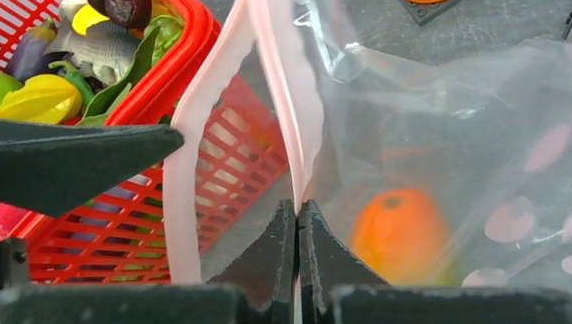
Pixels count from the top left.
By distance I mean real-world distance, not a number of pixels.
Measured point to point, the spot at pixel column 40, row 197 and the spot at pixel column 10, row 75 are 18.3 inches apart.
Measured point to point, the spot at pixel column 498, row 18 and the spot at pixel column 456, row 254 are 9.8 inches apart.
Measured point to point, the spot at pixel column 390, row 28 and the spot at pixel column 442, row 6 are 2.3 inches apart.
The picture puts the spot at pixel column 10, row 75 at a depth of 22.1 inches.
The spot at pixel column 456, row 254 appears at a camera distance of 13.0 inches.
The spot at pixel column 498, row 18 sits 16.7 inches from the camera.
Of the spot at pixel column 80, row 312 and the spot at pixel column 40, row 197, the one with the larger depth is the spot at pixel column 40, row 197.
